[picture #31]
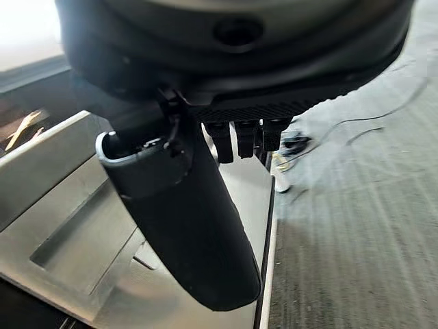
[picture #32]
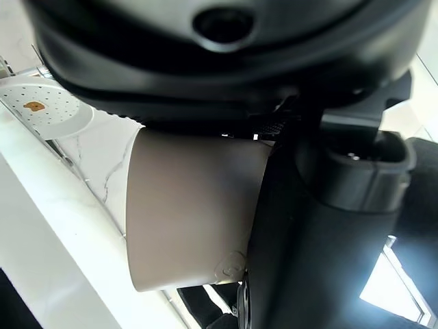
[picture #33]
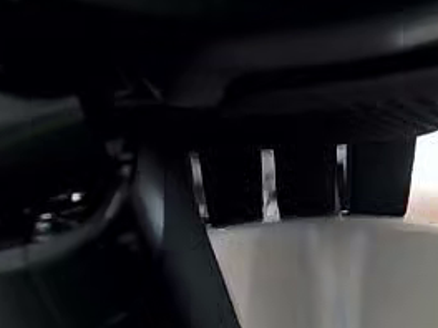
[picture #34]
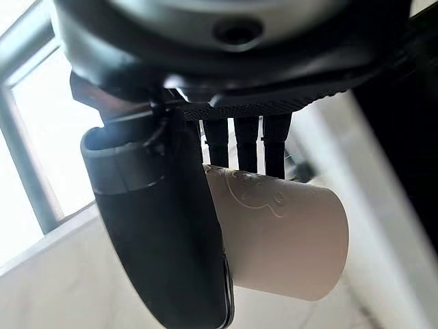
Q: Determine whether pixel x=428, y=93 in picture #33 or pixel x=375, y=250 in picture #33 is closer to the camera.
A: Pixel x=428, y=93 in picture #33.
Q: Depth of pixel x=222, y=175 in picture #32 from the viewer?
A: ~85 millimetres.
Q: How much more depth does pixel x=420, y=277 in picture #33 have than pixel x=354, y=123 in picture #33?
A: ~27 millimetres.
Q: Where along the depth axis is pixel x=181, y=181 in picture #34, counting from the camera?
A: ~64 millimetres.
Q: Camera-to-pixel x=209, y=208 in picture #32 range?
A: ~83 millimetres.
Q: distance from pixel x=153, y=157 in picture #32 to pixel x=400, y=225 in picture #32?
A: ~95 millimetres.
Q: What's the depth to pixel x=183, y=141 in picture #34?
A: ~66 millimetres.
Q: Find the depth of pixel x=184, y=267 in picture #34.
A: ~71 millimetres.
